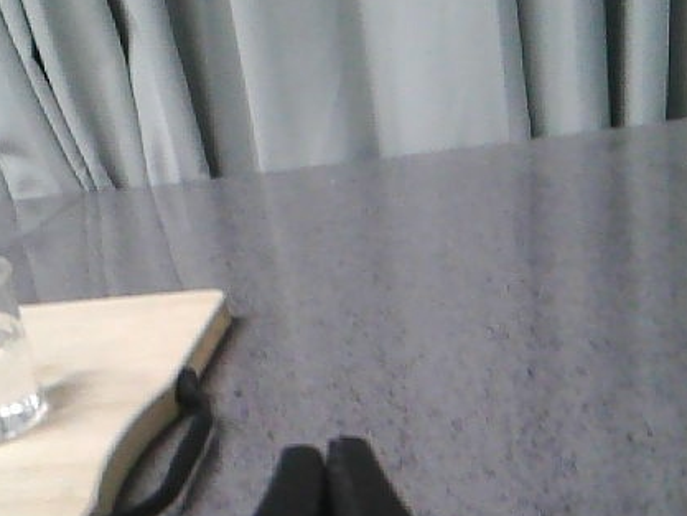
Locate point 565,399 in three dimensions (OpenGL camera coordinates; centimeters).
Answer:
(8.7, -5.6, -31.6)

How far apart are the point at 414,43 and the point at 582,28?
0.142m

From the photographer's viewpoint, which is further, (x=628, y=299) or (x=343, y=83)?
(x=343, y=83)

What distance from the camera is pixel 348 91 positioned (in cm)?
74.3

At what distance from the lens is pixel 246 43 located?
2.346 ft

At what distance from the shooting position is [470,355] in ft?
1.183

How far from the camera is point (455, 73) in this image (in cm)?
72.0

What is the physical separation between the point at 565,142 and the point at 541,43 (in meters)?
0.088

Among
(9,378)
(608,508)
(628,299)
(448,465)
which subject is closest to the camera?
(608,508)

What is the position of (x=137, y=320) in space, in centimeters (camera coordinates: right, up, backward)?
(-10.4, -3.2, -40.6)

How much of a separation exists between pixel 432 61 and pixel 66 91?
331mm

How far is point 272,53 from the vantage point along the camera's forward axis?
28.35 inches

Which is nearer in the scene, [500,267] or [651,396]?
[651,396]

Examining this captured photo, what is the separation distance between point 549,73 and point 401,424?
0.487 m

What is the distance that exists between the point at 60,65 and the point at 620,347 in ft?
1.875

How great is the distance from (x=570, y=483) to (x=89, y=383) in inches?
7.90

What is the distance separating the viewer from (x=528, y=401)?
319mm

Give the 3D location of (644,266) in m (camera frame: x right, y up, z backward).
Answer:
(0.158, -0.004, -0.427)

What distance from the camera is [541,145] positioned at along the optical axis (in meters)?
0.702

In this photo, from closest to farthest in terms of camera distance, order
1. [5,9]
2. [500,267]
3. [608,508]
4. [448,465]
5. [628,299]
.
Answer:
[608,508]
[448,465]
[628,299]
[500,267]
[5,9]

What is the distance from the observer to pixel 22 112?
751 mm

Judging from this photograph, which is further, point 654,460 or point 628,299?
point 628,299

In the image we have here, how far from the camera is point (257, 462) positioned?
0.992 ft
